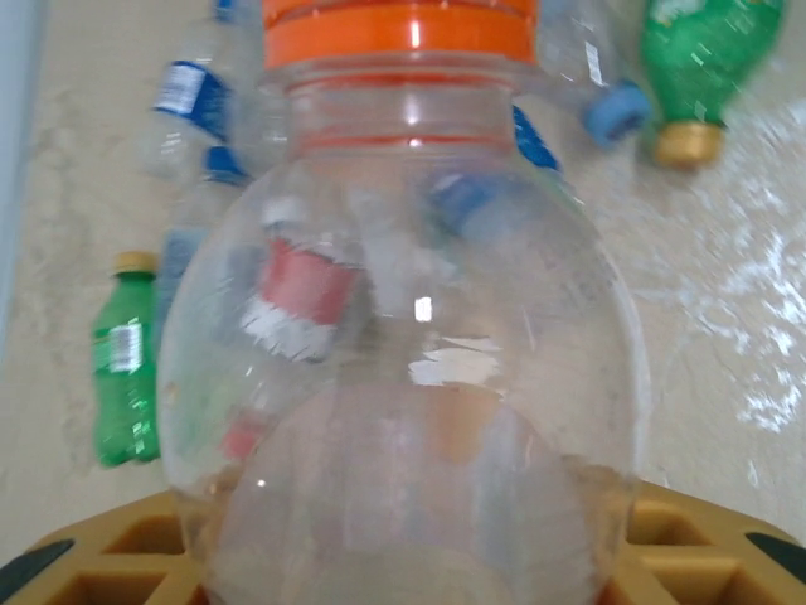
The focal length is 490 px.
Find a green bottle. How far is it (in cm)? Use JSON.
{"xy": [124, 368], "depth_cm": 34.5}
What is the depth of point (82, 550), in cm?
6.2
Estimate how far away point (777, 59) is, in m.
0.25
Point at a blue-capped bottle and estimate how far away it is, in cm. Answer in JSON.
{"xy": [199, 211], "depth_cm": 34.7}
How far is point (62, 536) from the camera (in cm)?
6.6
